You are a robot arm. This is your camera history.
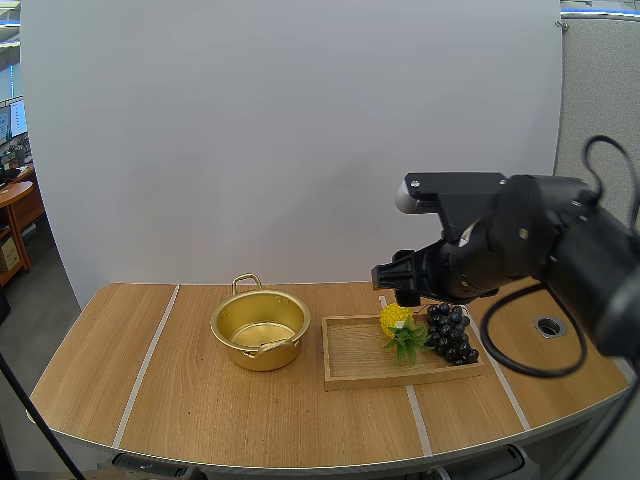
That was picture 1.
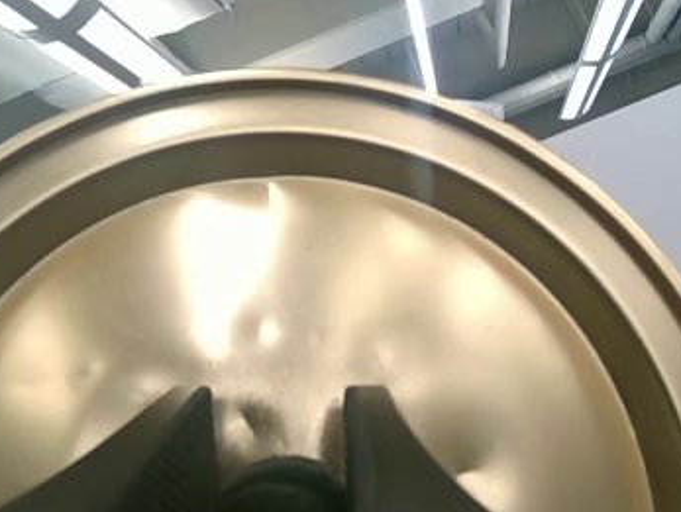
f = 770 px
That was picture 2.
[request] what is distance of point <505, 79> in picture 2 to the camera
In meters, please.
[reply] roughly 4.00 m
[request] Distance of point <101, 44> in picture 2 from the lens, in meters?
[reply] roughly 1.64 m
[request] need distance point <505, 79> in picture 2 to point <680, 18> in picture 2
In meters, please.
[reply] roughly 0.95 m
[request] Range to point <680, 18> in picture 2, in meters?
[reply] roughly 3.87 m
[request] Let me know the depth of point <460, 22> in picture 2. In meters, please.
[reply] roughly 3.80 m
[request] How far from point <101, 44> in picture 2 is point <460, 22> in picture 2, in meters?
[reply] roughly 2.54 m
